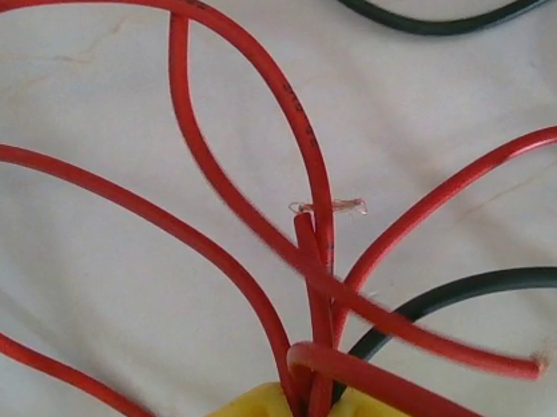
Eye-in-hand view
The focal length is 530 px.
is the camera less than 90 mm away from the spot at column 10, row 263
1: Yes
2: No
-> 2: No
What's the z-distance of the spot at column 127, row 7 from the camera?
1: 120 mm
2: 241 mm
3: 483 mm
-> 1: 120 mm
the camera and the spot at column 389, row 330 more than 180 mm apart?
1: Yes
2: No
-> 2: No
